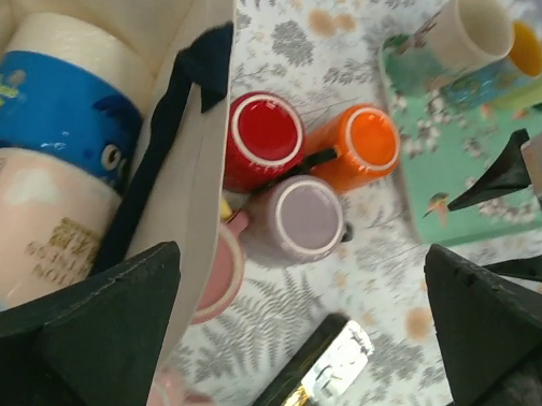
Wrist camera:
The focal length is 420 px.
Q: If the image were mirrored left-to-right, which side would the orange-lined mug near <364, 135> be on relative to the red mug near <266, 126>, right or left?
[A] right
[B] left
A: [B]
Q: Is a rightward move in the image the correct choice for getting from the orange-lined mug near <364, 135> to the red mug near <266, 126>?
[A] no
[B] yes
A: [A]
